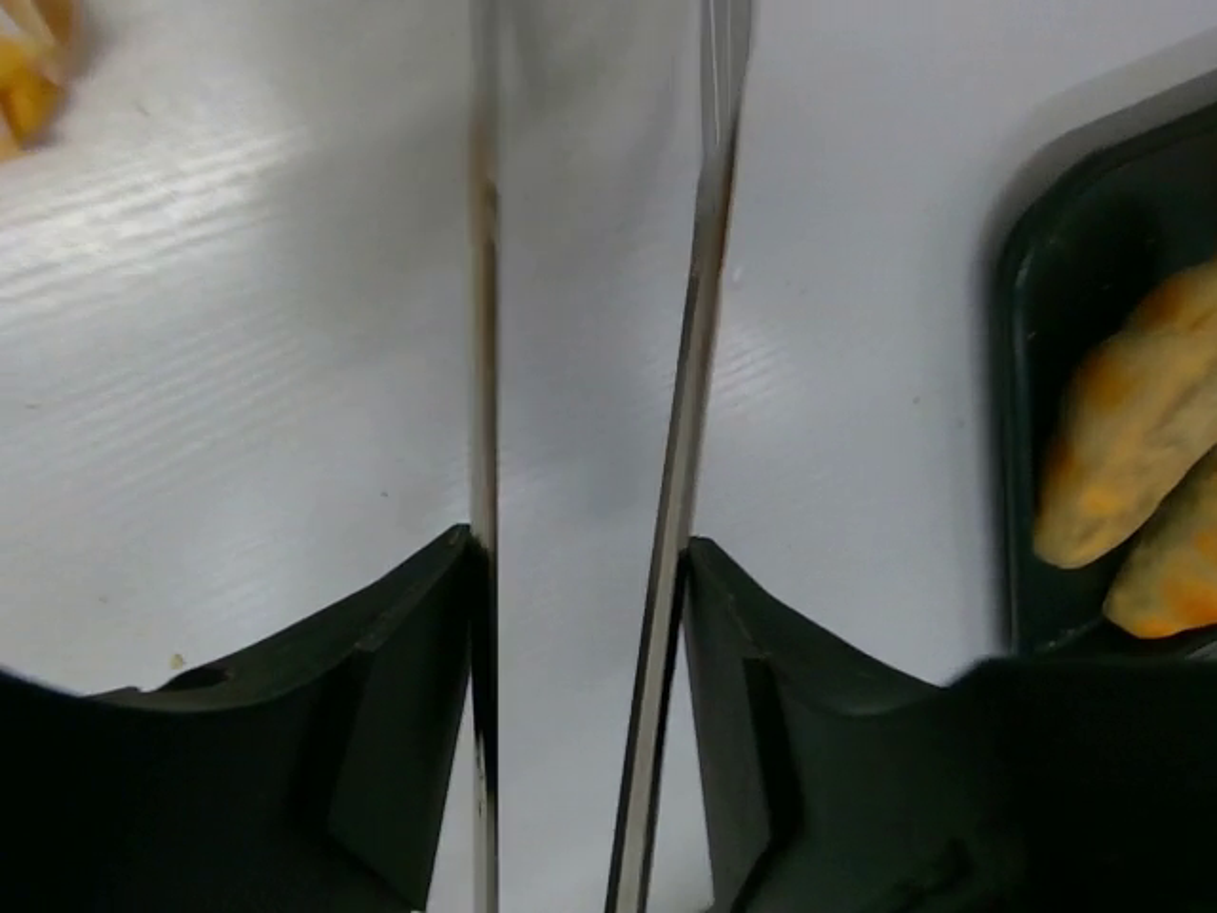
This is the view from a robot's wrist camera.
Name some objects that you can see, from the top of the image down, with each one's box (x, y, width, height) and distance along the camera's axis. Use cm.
black plastic tray: [993, 105, 224, 549]; 24.2 cm
golden brown bread piece: [1034, 261, 183, 308]; 23.4 cm
golden brown bread piece: [1105, 451, 112, 188]; 30.7 cm

